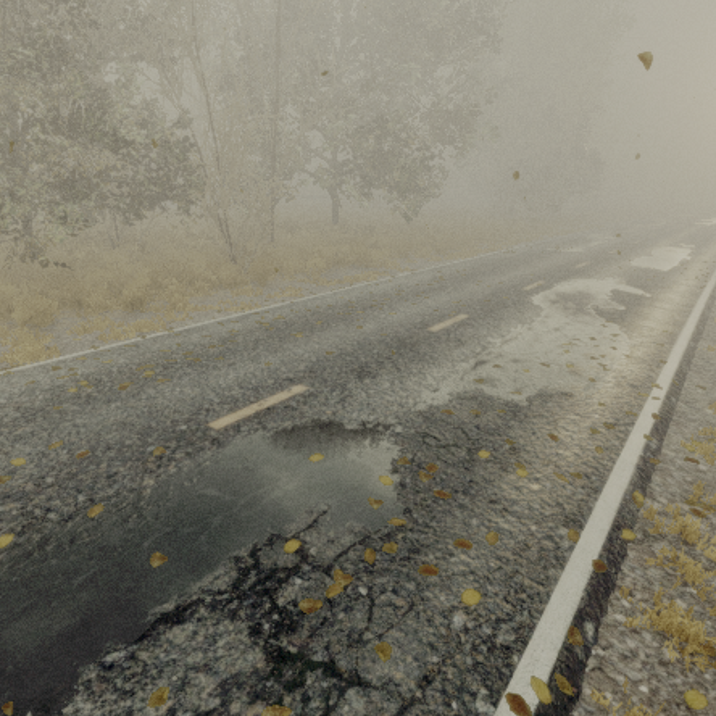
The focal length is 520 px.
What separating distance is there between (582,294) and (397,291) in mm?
4601

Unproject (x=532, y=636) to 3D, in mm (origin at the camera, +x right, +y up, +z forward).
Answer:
(1100, -1761, 3195)

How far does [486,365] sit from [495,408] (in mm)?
1511

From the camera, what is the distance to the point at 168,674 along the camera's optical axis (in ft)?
8.87

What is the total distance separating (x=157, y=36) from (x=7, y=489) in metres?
16.5

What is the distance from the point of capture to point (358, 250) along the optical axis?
56.8 ft

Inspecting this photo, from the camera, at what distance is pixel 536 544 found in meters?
4.02

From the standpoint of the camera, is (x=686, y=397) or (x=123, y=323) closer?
(x=686, y=397)

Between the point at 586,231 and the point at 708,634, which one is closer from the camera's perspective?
the point at 708,634

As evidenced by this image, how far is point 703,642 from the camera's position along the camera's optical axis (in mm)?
3389

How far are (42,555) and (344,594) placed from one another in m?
2.12

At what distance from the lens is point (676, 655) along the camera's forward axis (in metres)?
3.17

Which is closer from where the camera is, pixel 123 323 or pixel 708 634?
pixel 708 634

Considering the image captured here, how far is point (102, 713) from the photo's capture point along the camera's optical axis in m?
2.48

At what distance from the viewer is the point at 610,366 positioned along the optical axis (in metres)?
8.09

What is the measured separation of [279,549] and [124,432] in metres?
2.43

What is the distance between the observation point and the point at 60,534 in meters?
3.67

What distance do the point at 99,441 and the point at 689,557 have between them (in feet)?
17.7

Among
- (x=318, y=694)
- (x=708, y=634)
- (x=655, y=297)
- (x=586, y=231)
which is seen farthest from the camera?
(x=586, y=231)

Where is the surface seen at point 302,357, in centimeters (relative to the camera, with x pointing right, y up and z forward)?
(-84, 0, 765)

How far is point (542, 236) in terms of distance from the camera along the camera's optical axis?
2946cm

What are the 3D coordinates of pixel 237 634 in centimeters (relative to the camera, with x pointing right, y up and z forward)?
(-72, -166, 299)

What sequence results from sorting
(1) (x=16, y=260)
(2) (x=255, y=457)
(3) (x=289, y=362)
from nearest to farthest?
(2) (x=255, y=457), (3) (x=289, y=362), (1) (x=16, y=260)
